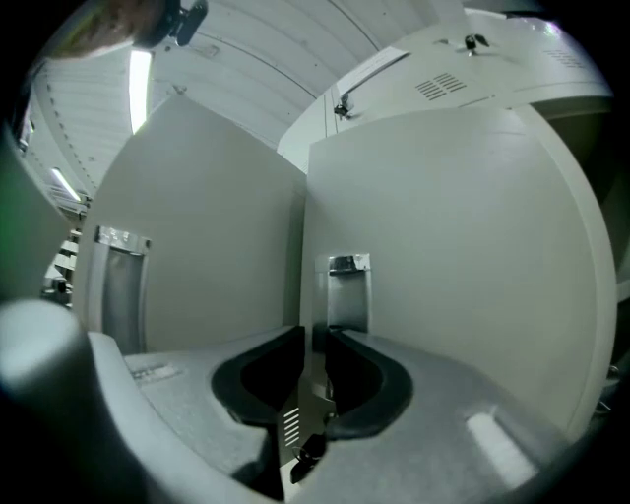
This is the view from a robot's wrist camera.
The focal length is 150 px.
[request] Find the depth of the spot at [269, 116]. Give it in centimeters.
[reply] About 123.6 centimeters.
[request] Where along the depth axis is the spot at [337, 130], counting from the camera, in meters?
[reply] That's 0.273 meters.
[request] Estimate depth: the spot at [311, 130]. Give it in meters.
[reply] Roughly 0.367 meters from the viewpoint.
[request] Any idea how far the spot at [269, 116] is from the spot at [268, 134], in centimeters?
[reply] ~23.6 centimeters
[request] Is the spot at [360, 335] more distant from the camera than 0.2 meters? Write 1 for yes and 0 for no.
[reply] 0
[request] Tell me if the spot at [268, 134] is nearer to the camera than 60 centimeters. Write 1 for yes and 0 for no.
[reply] 0
